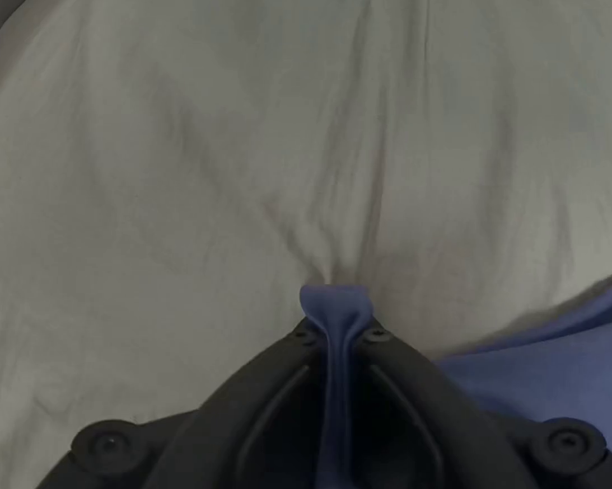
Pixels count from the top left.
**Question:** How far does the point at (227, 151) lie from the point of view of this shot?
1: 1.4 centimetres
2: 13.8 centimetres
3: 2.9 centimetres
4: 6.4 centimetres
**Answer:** 2

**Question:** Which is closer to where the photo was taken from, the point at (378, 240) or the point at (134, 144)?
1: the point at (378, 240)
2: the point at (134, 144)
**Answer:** 1

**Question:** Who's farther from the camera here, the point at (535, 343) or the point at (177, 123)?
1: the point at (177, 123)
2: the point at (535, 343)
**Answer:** 1

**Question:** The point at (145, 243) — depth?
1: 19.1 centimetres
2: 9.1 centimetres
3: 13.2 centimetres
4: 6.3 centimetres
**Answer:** 3

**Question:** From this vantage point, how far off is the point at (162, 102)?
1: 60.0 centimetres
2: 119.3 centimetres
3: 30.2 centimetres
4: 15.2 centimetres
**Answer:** 4

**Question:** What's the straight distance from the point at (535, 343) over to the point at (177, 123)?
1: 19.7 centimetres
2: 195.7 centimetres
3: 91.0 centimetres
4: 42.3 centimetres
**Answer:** 1

